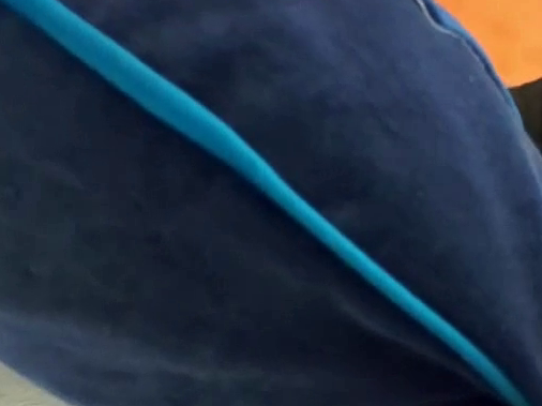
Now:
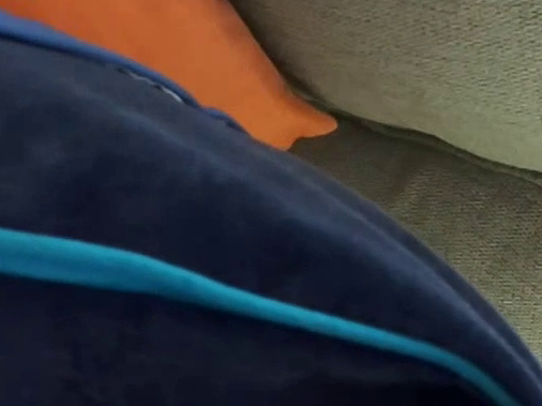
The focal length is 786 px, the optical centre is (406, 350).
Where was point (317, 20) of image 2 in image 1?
out of view
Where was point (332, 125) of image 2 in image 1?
out of view
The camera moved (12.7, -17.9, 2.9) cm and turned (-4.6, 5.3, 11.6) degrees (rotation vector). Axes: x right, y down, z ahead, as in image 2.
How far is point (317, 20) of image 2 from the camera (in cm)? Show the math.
Match in image 1: out of view, so can't triangulate
Depth: about 48.5 cm
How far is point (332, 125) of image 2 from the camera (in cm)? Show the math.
Match in image 1: out of view, so can't triangulate
Depth: about 63.2 cm
